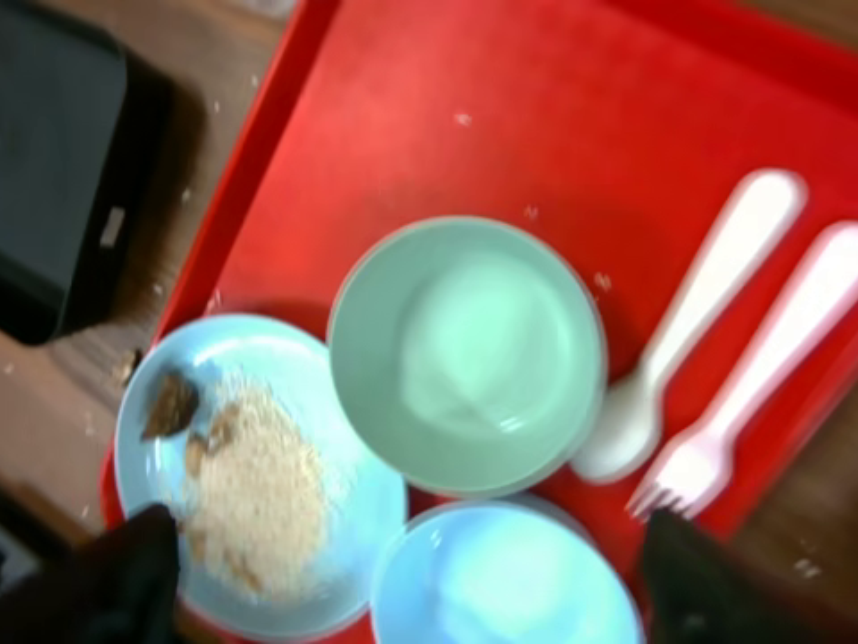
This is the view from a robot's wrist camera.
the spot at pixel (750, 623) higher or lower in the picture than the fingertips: Lower.
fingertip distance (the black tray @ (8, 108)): 42 centimetres.
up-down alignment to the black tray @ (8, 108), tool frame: Up by 4 centimetres.
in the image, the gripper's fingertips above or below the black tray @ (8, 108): Below.
